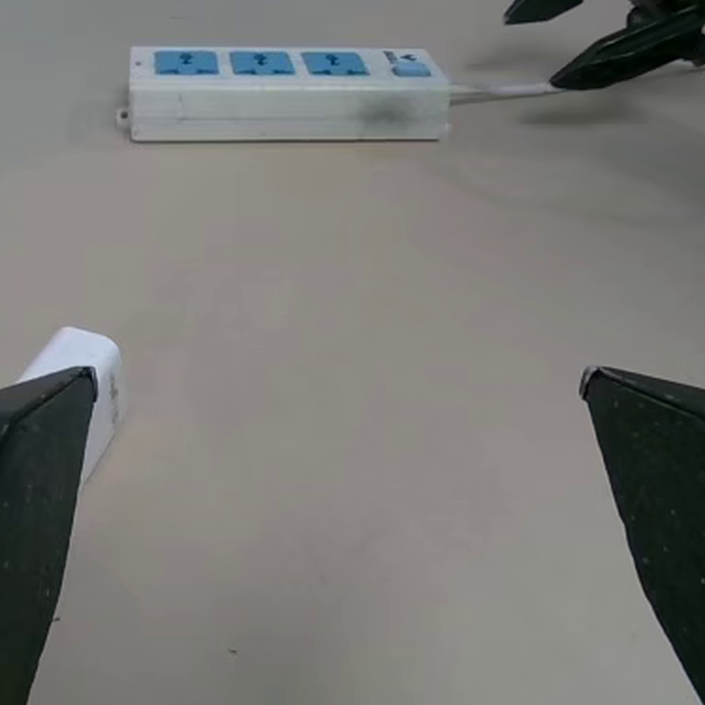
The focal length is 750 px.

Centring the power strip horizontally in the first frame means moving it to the right.
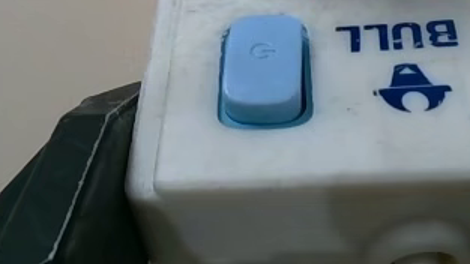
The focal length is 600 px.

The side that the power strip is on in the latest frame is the right.
